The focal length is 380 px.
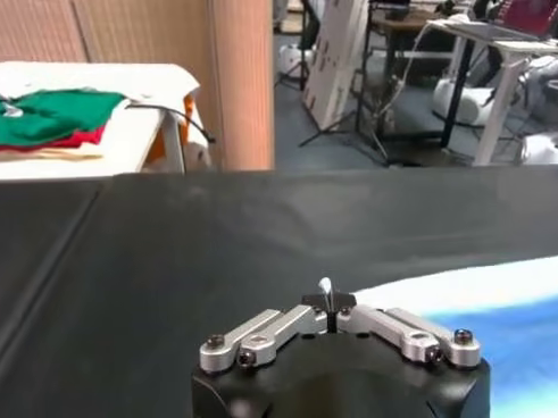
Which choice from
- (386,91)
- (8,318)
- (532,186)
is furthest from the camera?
(386,91)

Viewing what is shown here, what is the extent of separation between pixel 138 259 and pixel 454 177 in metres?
0.42

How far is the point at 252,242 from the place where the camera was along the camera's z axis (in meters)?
0.40

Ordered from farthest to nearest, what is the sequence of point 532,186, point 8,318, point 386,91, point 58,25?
1. point 386,91
2. point 58,25
3. point 532,186
4. point 8,318

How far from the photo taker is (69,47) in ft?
4.88

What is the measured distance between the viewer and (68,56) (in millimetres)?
1511

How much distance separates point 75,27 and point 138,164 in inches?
46.61

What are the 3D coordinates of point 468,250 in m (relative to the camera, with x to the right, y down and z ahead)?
(0.206, 0.045, 0.386)

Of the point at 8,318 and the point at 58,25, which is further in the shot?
the point at 58,25

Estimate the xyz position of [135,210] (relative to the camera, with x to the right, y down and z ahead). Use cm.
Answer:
(-16.7, 0.2, 45.7)

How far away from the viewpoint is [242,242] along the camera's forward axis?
1.327ft

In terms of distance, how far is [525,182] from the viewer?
1.637ft

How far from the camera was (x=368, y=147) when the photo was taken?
2462mm

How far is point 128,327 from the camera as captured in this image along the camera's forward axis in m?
0.32

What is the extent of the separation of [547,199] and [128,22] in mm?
1564

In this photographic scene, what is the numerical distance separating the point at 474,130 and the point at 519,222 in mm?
2559

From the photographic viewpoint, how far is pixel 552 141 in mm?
1889

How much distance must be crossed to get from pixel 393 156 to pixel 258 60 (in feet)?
3.97

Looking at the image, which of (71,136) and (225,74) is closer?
(71,136)

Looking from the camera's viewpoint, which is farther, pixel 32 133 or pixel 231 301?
pixel 32 133

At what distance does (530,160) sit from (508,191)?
1851 millimetres

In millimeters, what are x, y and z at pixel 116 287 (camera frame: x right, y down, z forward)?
(-148, 72, 356)

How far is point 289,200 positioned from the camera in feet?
1.54
